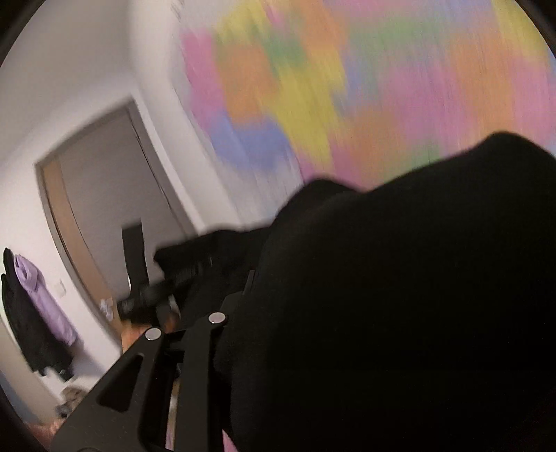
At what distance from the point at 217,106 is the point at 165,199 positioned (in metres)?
1.035

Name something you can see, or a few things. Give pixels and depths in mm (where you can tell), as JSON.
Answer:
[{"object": "lilac garment", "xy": [45, 302]}, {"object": "grey-framed doorway", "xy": [104, 194], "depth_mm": 1023}]

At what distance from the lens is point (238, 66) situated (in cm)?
25.4

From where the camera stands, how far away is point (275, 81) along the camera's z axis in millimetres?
224

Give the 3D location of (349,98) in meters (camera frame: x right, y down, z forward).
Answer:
(0.065, -0.118, 0.168)

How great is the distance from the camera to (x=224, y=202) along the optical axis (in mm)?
683

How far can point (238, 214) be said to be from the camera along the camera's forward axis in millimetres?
632

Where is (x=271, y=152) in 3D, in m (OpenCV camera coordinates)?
(-0.013, -0.113, 0.322)

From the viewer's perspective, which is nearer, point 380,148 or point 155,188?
point 380,148

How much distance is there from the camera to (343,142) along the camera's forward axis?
8.15 inches

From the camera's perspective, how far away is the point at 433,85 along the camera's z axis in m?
0.100

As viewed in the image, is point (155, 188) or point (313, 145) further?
point (155, 188)

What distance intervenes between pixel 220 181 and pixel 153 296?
1.504ft

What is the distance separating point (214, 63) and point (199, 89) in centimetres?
12.1

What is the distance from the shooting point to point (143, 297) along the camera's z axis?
18.6 cm

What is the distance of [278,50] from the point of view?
185 millimetres

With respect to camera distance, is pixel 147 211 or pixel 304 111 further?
pixel 147 211

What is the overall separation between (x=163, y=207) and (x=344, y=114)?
4.253ft
